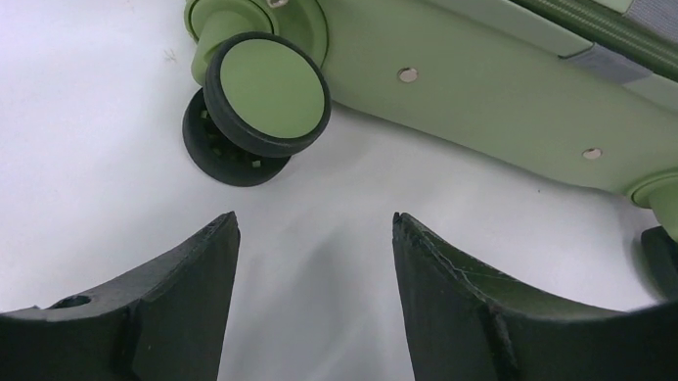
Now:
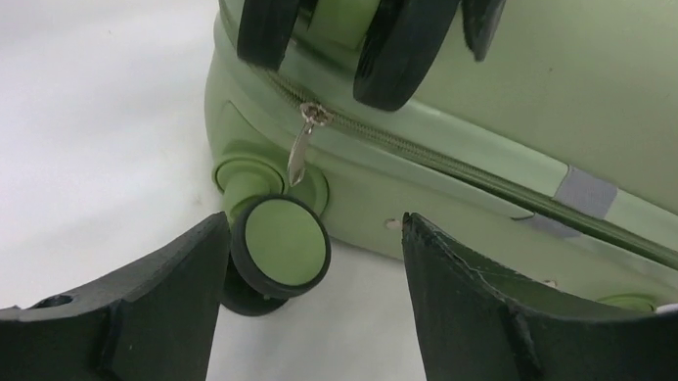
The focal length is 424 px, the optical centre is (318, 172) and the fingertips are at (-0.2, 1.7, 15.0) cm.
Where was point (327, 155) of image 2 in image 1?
out of view
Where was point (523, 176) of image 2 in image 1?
out of view
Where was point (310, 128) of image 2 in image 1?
out of view
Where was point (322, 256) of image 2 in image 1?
[320, 106]
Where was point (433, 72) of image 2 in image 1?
out of view
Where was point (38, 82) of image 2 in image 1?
out of view
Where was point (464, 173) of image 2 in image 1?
out of view
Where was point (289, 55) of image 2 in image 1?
out of view
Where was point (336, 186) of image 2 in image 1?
[335, 19]
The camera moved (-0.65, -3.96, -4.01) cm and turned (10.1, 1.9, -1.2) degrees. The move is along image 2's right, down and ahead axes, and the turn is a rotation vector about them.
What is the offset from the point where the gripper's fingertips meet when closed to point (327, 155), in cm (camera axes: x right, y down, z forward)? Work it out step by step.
Match in image 1: out of view, so can't triangulate
Depth by eye ≈ 20.8 cm
Right of the camera = (x − centre x) × depth / focal length = (327 − 318) × 20.8 / 424 = 0.4 cm
Down from the camera = (y − centre y) × depth / focal length = (155 − 172) × 20.8 / 424 = -0.8 cm
From the fingertips = (right, down, depth) − fingertips = (0.4, -0.8, 20.8) − (-0.2, 1.7, 15.0) = (0.6, -2.5, 5.8) cm
Between the fingers? no
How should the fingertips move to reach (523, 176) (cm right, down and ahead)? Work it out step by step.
Match in image 1: out of view, so can't triangulate
Depth by eye ≈ 20.0 cm
Right of the camera = (x − centre x) × depth / focal length = (523 − 318) × 20.0 / 424 = 9.7 cm
Down from the camera = (y − centre y) × depth / focal length = (176 − 172) × 20.0 / 424 = 0.2 cm
From the fingertips = (right, down, depth) − fingertips = (9.7, 0.2, 20.0) − (-0.2, 1.7, 15.0) = (9.9, -1.5, 5.0) cm
Between the fingers? no
